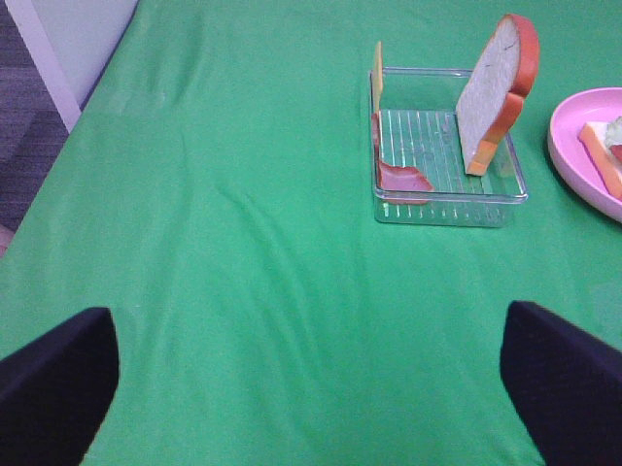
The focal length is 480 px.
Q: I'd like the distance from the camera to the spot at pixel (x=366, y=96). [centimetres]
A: 58.7 centimetres
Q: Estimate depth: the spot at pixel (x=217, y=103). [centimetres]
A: 57.3 centimetres
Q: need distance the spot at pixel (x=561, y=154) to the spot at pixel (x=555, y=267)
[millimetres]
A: 121 millimetres
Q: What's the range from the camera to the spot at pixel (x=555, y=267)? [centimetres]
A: 43.0 centimetres
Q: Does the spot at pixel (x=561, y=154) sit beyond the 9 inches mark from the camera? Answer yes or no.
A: yes
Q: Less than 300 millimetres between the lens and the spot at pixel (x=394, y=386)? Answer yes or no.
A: no
